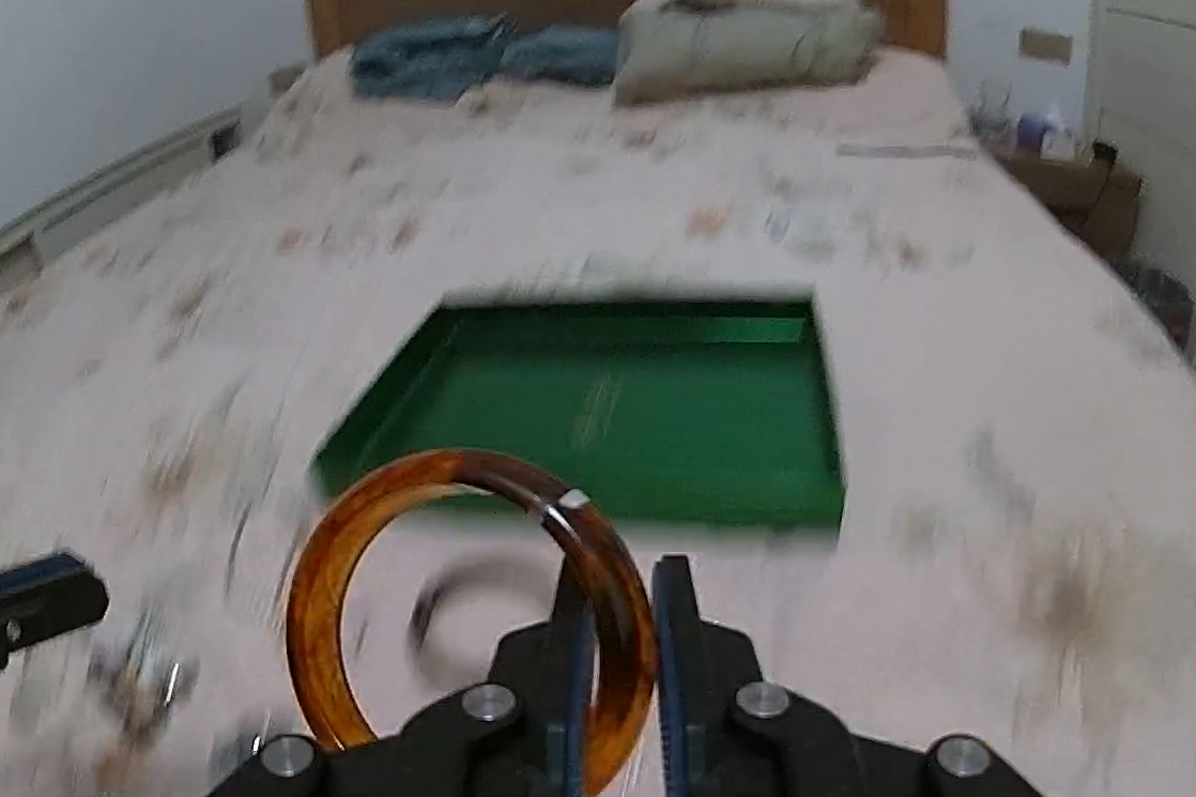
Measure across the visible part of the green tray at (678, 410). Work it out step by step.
Actual size ≈ 30.8 cm
Opposite edges: (356, 404), (831, 414)
Apparent size = sqrt((831 - 356)^2 + (414 - 404)^2) = 475 px
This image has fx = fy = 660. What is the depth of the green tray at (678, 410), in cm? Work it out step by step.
Distance = focal length * actual size / apparent size = 660 * 30.8 / 475 = 42.8 cm
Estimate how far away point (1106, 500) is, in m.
0.302
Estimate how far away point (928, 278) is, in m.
0.554
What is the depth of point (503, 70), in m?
1.366
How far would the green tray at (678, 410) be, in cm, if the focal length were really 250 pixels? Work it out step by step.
Distance = focal length * actual size / apparent size = 250 * 30.8 / 475 = 16.2 cm
